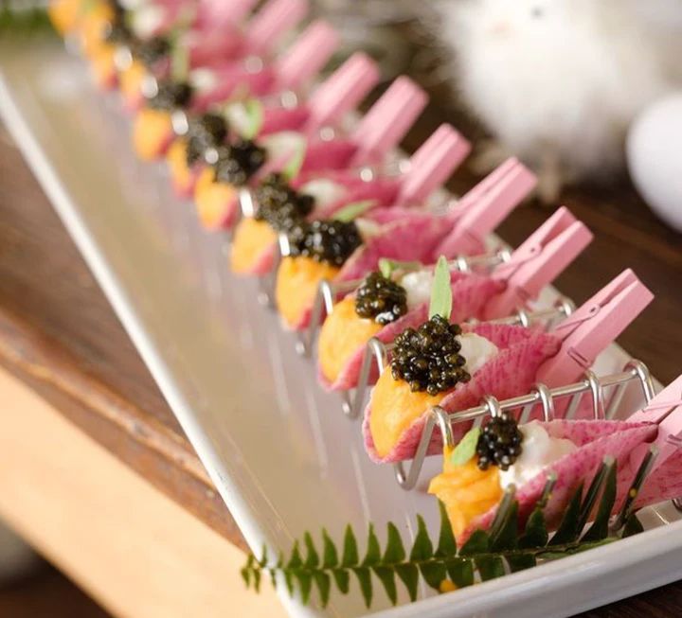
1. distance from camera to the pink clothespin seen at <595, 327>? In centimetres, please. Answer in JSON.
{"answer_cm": 40.3}
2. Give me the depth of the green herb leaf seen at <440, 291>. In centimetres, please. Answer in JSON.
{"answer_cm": 39.3}
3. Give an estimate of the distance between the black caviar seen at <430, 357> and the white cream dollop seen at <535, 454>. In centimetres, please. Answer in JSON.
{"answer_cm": 3.6}
